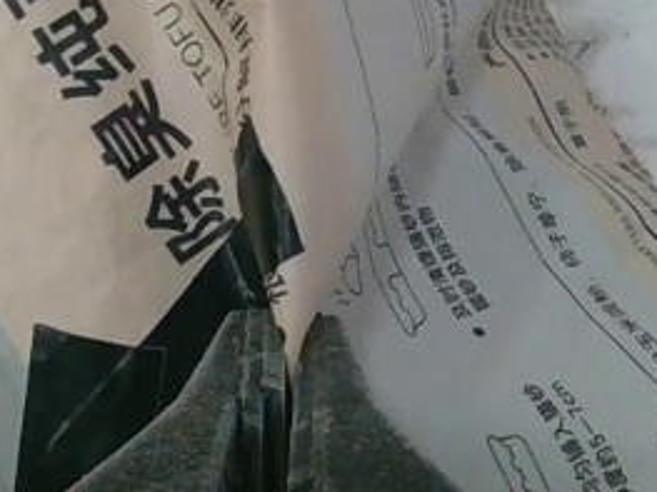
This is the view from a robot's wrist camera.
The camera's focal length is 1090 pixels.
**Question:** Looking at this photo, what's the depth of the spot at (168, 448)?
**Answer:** 9.6 centimetres

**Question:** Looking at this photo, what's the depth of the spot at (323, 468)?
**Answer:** 9.1 centimetres

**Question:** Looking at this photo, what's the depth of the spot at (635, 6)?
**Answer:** 26.8 centimetres

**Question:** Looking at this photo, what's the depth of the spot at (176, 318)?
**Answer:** 13.9 centimetres

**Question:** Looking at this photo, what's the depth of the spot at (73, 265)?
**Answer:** 13.7 centimetres

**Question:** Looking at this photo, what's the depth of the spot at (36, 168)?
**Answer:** 13.6 centimetres

